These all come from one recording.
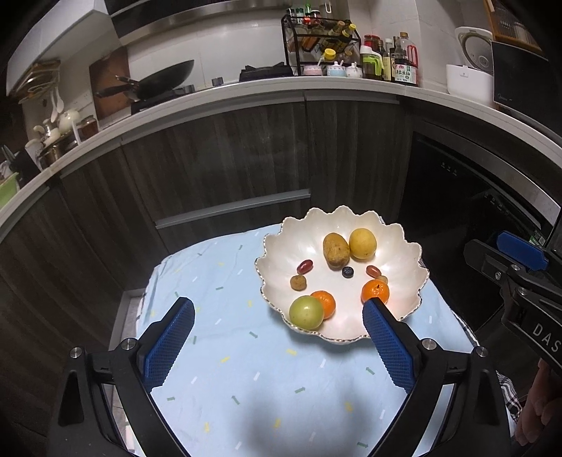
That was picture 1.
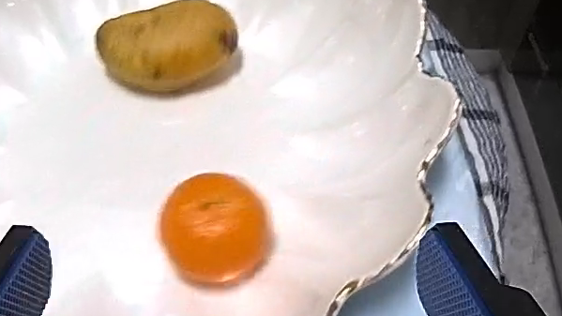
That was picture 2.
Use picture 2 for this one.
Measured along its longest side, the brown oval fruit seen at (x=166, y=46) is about 0.073 m.
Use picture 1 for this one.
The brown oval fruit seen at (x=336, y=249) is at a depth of 0.381 m.
